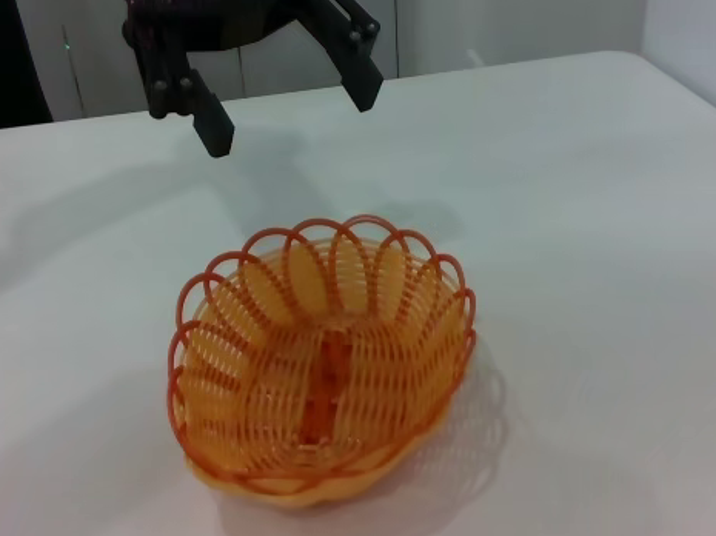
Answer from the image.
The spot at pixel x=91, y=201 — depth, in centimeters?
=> Approx. 62.7 centimeters
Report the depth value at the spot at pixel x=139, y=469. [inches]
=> Approx. 16.5 inches
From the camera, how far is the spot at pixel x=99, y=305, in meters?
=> Approx. 0.526 meters
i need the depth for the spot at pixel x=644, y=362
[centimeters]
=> Approx. 47.5 centimeters
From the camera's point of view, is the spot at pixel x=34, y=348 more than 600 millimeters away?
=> No
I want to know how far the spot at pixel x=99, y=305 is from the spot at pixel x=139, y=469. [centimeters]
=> Approx. 13.6 centimeters
